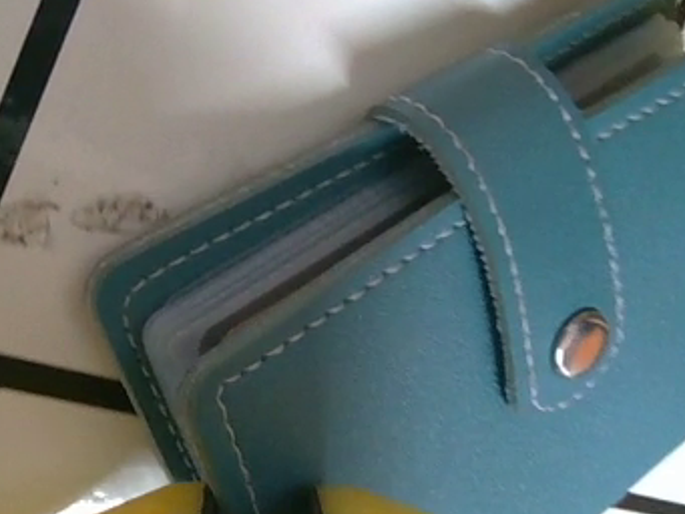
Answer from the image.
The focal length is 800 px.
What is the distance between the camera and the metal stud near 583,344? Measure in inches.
About 4.5 in.

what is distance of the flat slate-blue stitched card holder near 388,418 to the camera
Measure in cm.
About 9.9 cm.

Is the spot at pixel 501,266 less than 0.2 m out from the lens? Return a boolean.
True

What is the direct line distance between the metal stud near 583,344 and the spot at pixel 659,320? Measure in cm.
About 1.8 cm.

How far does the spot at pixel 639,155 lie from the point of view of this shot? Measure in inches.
About 4.3 in.

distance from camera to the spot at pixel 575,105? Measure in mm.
About 103 mm.

